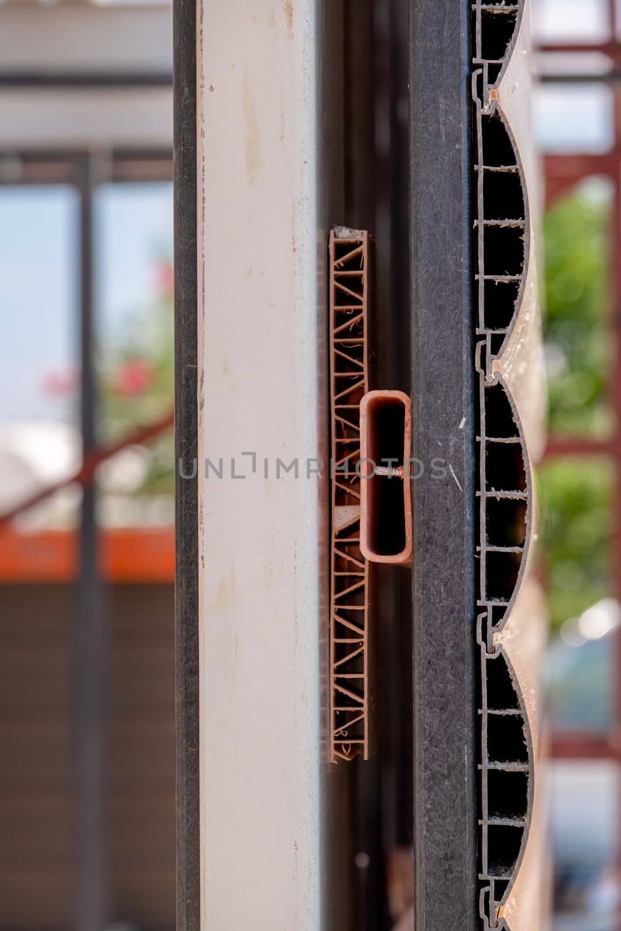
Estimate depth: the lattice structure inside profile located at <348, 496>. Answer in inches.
19.7in
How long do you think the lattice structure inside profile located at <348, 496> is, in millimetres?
200mm
